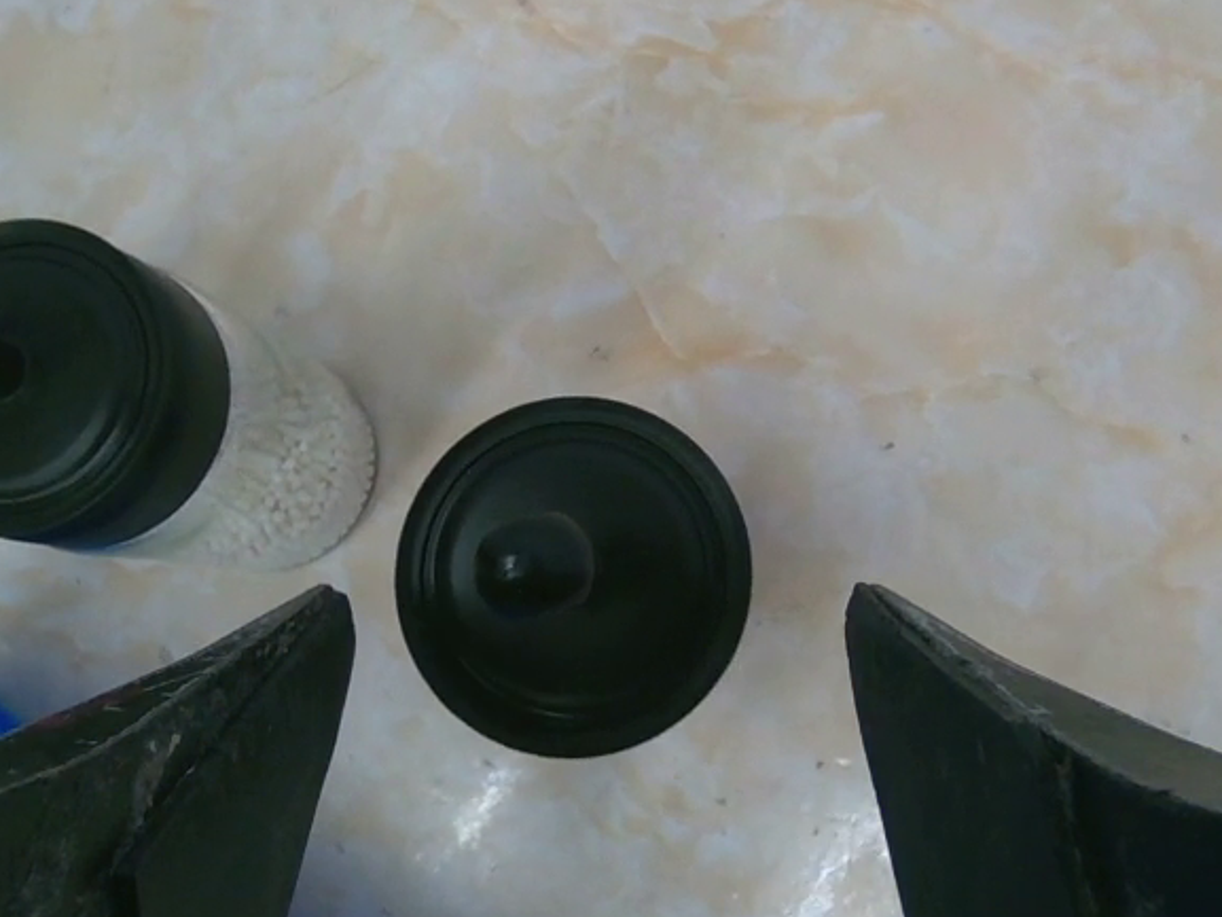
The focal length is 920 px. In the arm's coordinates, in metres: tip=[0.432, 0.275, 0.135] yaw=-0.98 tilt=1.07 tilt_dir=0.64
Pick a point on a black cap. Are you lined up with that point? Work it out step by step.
Black cap: at (574, 568)
Going straight down, the gripper lands at: (599, 606)
Gap right in the image ≈ 0.001 m
Gap up in the image ≈ 0.003 m
Image right, in the arm's axes = (cos(yaw), sin(yaw)) = (cos(-0.98), sin(-0.98)) = (0.557, -0.830)
Image up, in the arm's axes = (-sin(yaw), cos(yaw)) = (0.830, 0.557)
Move = gap right * image right + gap up * image up = 0.001 * (0.557, -0.830) + 0.003 * (0.830, 0.557) = (0.003, 0.001) m
Target = tip + move = (0.432, 0.275) + (0.003, 0.001) = (0.435, 0.276) m
Distance to move = sqrt(0.003^2 + 0.001^2) = 0.003 m
Lined up (within 0.02 m)? 0.003 < 0.02, so yes
